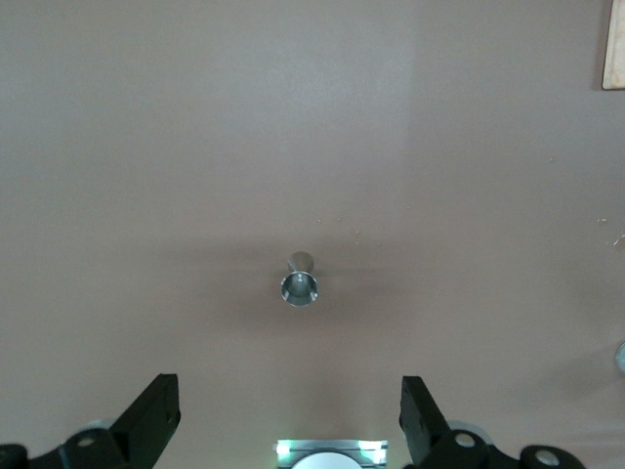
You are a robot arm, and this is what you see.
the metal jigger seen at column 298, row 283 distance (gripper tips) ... 345 mm.
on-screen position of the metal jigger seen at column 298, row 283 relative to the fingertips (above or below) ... Above.
